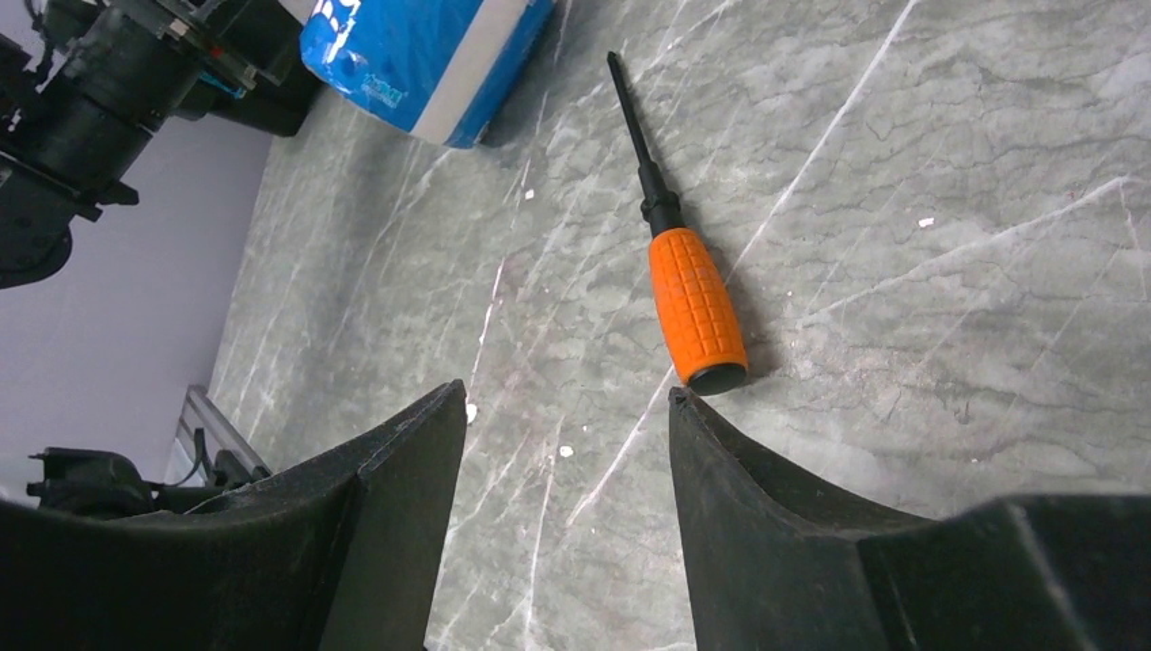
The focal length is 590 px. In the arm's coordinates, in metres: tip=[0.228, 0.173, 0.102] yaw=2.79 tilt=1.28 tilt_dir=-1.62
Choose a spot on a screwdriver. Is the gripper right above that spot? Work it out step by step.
Screwdriver: at (692, 305)
Where the gripper would land: (748, 426)
Error right in the picture ≈ -0.004 m
Error up in the picture ≈ 0.040 m
Picture right, in the arm's axes = (cos(yaw), sin(yaw)) = (cos(2.79), sin(2.79)) = (-0.939, 0.344)
Picture up, in the arm's axes = (-sin(yaw), cos(yaw)) = (-0.344, -0.939)
Move = error right * picture right + error up * picture up = -0.004 * (-0.939, 0.344) + 0.040 * (-0.344, -0.939) = (-0.010, -0.039) m
New position = tip + move = (0.228, 0.173) + (-0.010, -0.039) = (0.218, 0.134) m
Distance to move = sqrt((-0.010)^2 + (-0.039)^2) = 0.040 m
Lined up (within 0.02 m)? 0.040 >= 0.02, so no
